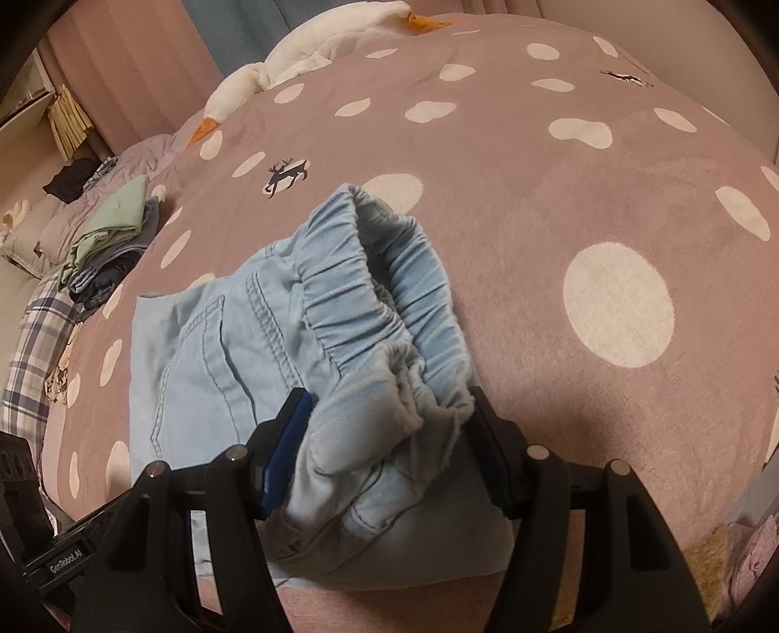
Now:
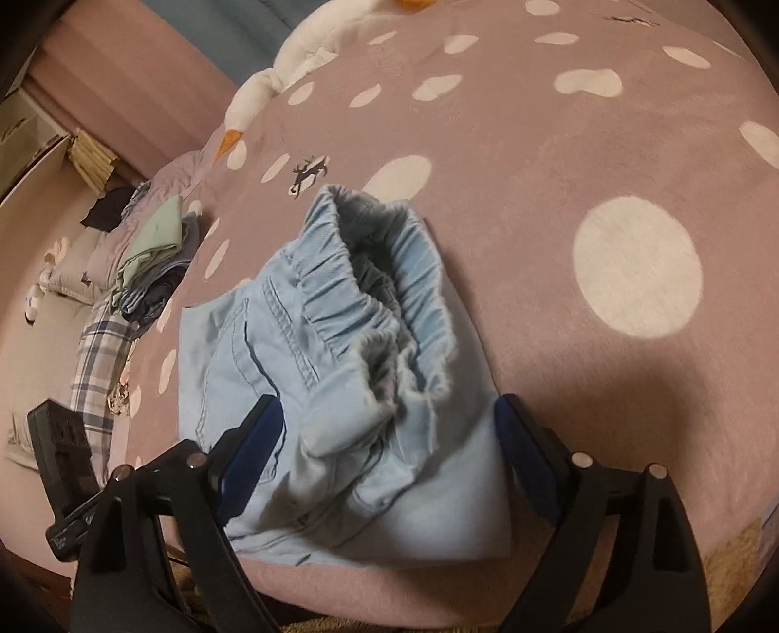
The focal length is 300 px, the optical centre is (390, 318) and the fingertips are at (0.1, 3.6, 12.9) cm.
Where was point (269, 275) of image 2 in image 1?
[255, 272]
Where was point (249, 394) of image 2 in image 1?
[217, 403]
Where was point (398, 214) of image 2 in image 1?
[407, 228]
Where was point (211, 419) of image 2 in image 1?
[168, 426]
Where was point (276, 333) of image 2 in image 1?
[256, 337]
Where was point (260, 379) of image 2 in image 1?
[234, 386]
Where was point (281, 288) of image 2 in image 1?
[268, 288]
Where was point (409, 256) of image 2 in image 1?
[412, 272]
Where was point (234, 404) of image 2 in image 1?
[198, 413]
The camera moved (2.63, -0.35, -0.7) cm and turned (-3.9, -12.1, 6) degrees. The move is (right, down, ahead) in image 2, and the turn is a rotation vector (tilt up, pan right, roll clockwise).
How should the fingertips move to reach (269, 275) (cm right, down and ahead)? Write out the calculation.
In image 1: (255, 272)
Lens distortion: small
Without the rotation = (255, 272) rotated by (3.9, 12.1, -6) degrees = (320, 265)
Disparity in x = 320 - 269 = 51 px
Pixels from centre = 320 - 390 = -70 px
Depth = (focal length * move right - pixels from centre * move ahead) / disparity = (300 * 2.63 - (-70) * (-0.7)) / 51 = (789 - 49) / 51 = 740 / 51 = 14.5 cm
Right of the camera ~ -6.2 cm
Down from the camera ~ -2.2 cm
Offset = (right, down, depth) - fingertips = (-6.2, -2.2, 14.5) - (0.1, 3.6, 12.9) = (-6.3, -5.8, 1.6) cm
If I closed now, would that point be between the fingertips? no
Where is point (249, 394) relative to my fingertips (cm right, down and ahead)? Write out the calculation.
In image 1: (217, 403)
Lens distortion: too large to triangulate
Depth by eye ~ 15.1 cm
Right of the camera ~ -7.9 cm
Down from the camera ~ 4.3 cm
Offset = (right, down, depth) - fingertips = (-7.9, 4.3, 15.1) - (0.1, 3.6, 12.9) = (-8.0, 0.7, 2.2) cm
If I closed now, would that point be between the fingertips? no
